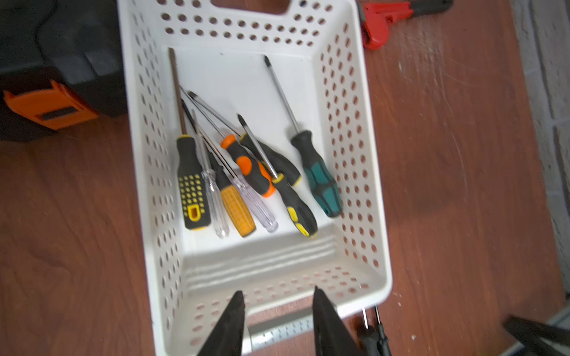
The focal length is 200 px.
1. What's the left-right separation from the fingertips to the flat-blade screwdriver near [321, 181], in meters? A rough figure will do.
0.05m to the right or so.
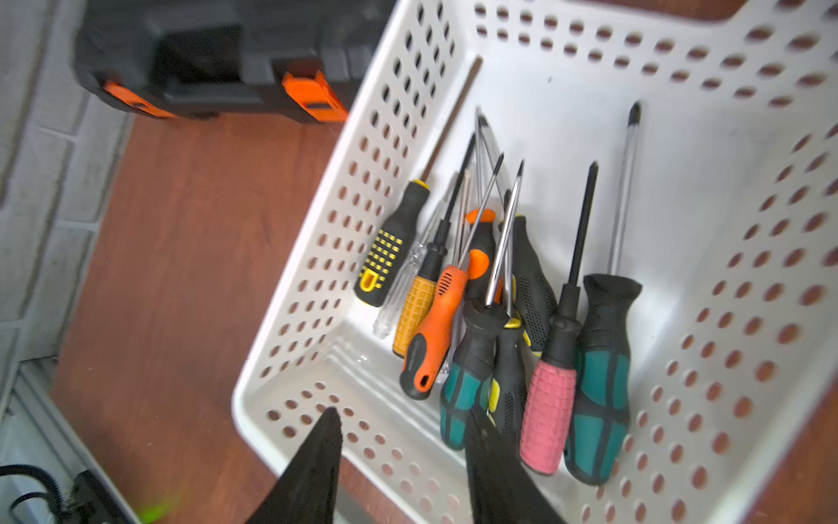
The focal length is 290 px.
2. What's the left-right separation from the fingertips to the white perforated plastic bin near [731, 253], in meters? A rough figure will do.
0.17m to the right or so.
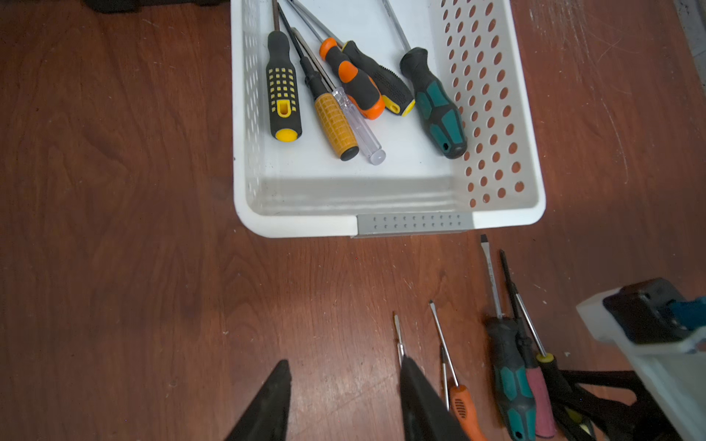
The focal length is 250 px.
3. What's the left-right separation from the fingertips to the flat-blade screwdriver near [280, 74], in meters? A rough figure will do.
0.05m to the left or so.
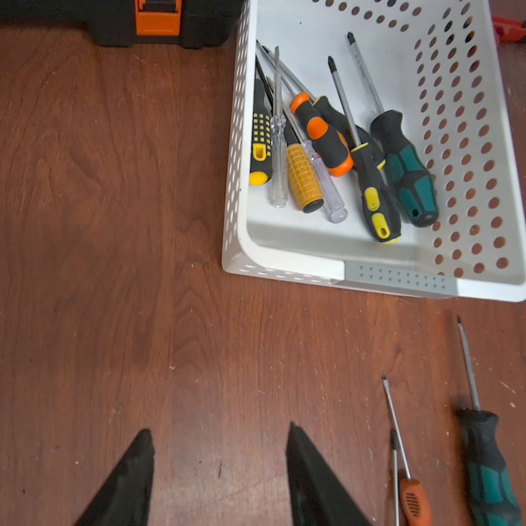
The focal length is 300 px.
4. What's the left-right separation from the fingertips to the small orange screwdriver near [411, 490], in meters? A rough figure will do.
0.15m to the right or so.
